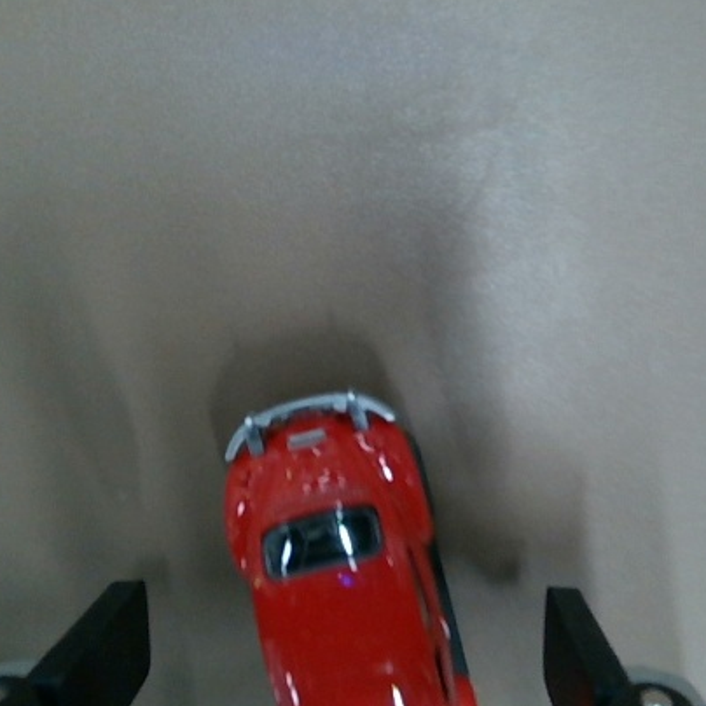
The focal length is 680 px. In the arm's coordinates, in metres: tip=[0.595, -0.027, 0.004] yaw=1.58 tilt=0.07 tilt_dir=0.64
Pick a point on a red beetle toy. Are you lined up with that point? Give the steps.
Red beetle toy: pixel (352, 609)
Going straight down, the gripper lands at: (353, 603)
Error right in the picture ≈ 0.000 m
Error up in the picture ≈ 0.017 m
Picture right, in the arm's axes = (cos(yaw), sin(yaw)) = (cos(1.58), sin(1.58)) = (-0.009, 1.000)
Picture up, in the arm's axes = (-sin(yaw), cos(yaw)) = (-1.000, -0.009)
Move = error right × picture right + error up × picture up = 0.000 × (-0.009, 1.000) + 0.017 × (-1.000, -0.009) = (-0.017, 0.000) m
New position = tip + move = (0.595, -0.027) + (-0.017, 0.000) = (0.578, -0.027) m
Length of the move = √((-0.017)² + 0.000²) = 0.017 m
Lined up (within 0.02 m)? 0.017 < 0.02, so yes
